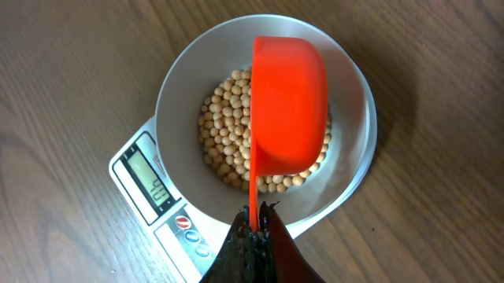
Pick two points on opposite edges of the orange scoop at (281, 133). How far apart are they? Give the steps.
True size ≈ 2.9 cm
Endpoints: (250, 133), (324, 135)
Size in pixels = √((324 - 250)² + (135 - 133)²) = 74 px
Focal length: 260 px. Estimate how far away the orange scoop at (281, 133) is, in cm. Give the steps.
Depth = focal length · true size / size in pixels = 260 · 2.9 / 74 = 10.2 cm
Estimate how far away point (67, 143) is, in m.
0.268
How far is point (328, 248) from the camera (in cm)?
20.6
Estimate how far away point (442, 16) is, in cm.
19.5
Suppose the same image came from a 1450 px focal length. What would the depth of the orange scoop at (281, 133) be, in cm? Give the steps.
Depth = focal length · true size / size in pixels = 1450 · 2.9 / 74 = 56.8 cm
